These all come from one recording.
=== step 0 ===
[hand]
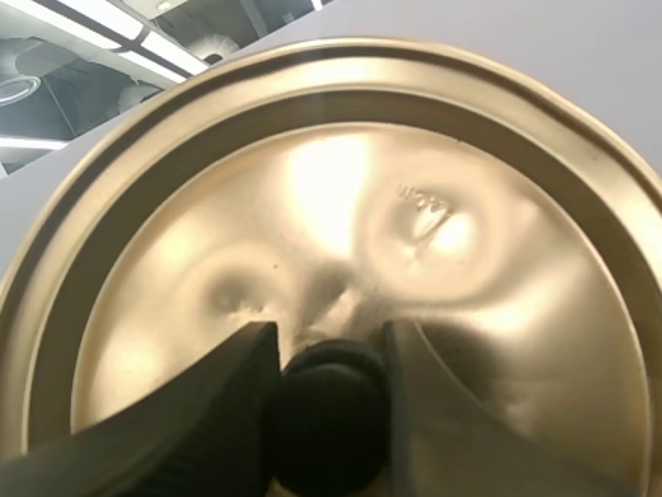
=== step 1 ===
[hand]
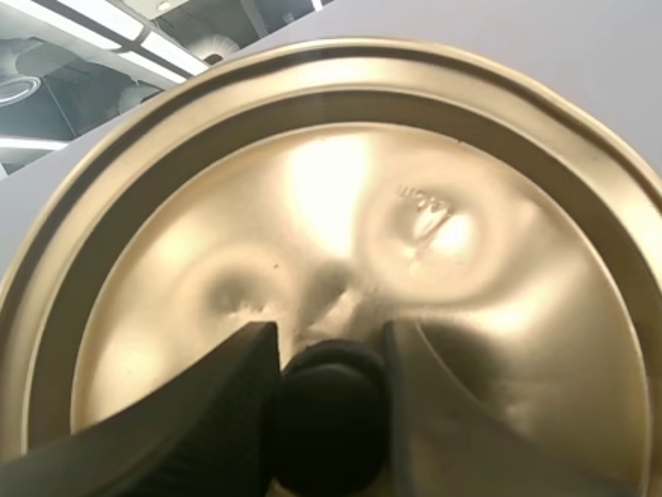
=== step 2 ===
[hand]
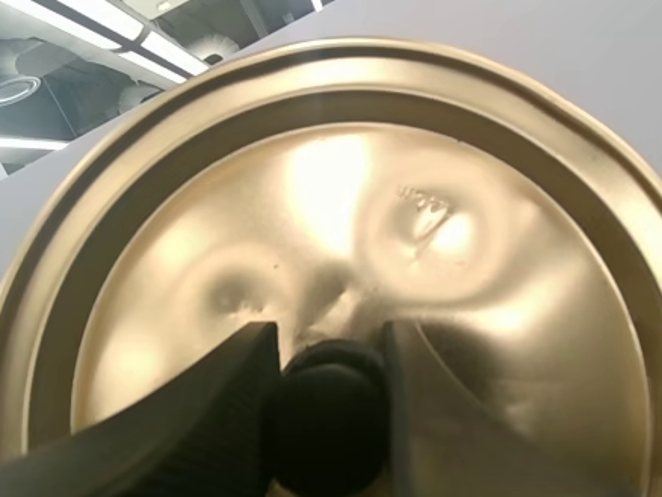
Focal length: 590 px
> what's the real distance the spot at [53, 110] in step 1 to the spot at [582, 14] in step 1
about 1786 millimeters
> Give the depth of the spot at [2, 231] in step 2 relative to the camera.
about 334 millimeters
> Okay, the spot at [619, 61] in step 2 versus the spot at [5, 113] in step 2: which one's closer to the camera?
the spot at [619, 61] in step 2
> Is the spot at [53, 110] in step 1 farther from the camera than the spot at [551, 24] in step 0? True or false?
true
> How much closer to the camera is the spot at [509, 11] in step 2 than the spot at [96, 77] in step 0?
1454 millimeters
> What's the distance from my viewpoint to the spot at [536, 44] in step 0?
about 323 millimeters
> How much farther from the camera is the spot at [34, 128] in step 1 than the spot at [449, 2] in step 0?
1446 millimeters
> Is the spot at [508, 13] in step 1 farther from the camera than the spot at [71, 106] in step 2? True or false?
false
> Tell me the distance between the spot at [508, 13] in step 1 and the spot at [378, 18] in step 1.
about 77 millimeters
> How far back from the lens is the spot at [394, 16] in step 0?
about 331 millimeters
